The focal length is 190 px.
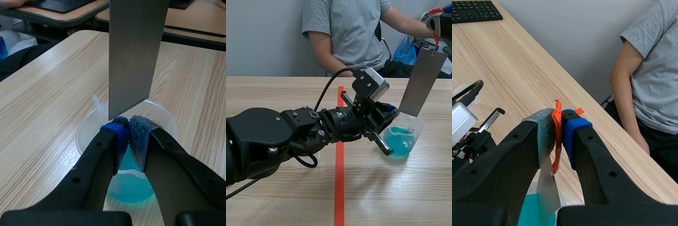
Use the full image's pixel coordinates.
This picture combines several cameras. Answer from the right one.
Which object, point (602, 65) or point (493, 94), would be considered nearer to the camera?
point (493, 94)

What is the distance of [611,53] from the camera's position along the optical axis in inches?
37.20

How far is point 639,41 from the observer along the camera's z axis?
2.324 ft

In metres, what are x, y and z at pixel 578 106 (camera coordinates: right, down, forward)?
(0.040, -0.019, 0.541)

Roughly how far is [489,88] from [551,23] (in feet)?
1.666

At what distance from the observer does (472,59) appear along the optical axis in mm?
554

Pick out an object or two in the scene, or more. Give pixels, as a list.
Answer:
- thin orange strip [557, 150]

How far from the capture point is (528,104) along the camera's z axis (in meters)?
0.504

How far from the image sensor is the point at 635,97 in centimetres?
78.7

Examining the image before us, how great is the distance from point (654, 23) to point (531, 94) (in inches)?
21.50

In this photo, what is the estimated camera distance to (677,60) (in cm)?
67.4

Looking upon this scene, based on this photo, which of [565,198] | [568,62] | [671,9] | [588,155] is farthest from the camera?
[568,62]

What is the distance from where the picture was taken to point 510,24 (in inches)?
28.02

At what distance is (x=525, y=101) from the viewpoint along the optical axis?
1.667 ft

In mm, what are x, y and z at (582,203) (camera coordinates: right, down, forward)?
(37, 189, 384)

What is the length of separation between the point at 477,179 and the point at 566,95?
501 millimetres

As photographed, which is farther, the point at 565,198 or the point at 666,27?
the point at 666,27

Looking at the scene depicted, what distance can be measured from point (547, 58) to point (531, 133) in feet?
1.917
